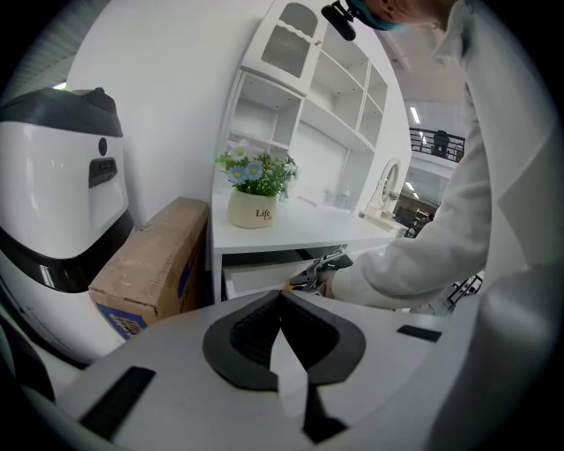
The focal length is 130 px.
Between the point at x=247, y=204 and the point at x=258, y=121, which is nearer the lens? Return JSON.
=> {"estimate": "point at x=247, y=204"}
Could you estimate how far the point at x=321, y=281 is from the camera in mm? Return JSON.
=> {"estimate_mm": 295}
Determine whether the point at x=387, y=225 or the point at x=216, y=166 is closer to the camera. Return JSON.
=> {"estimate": "point at x=216, y=166"}
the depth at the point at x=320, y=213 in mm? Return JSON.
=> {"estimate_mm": 650}
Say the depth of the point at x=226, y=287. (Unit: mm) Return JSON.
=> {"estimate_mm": 282}
